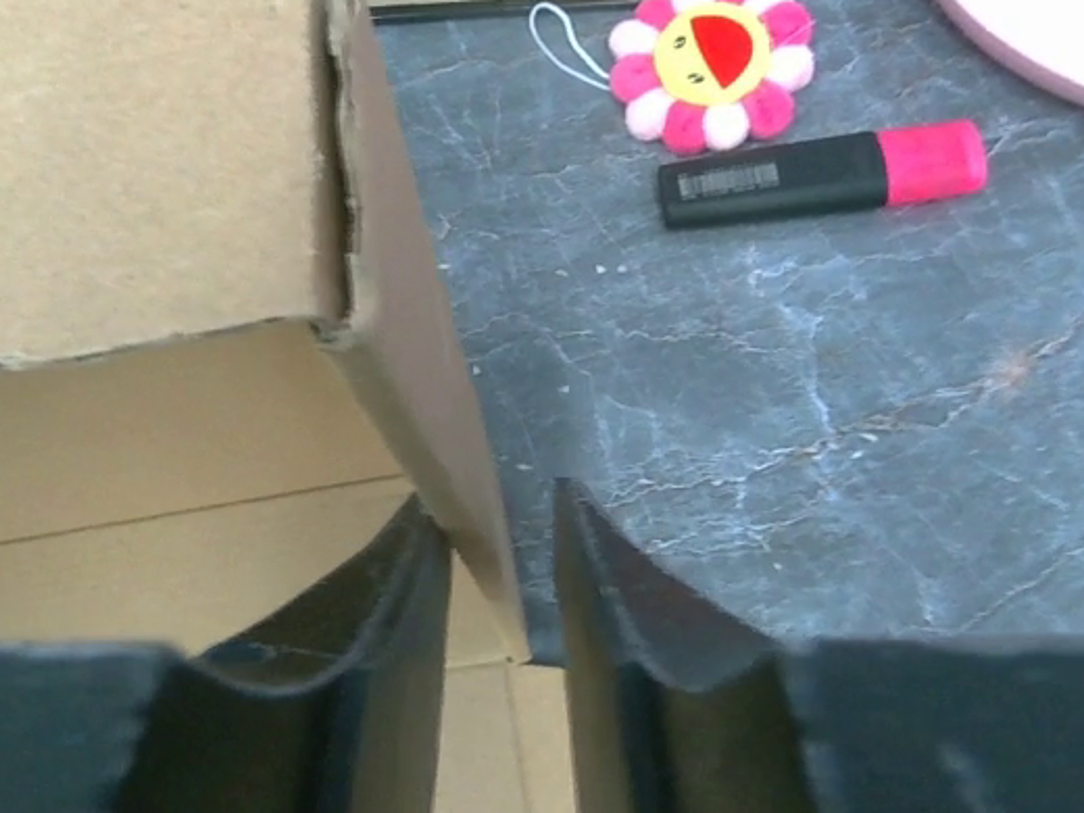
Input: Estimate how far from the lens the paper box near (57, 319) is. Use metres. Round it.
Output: 0.09
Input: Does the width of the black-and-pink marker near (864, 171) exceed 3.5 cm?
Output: no
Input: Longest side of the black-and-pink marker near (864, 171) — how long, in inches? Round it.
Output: 4
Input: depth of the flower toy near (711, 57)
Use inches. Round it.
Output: 11
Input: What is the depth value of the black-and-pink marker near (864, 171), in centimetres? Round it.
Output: 27
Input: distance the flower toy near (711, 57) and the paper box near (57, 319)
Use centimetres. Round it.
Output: 25
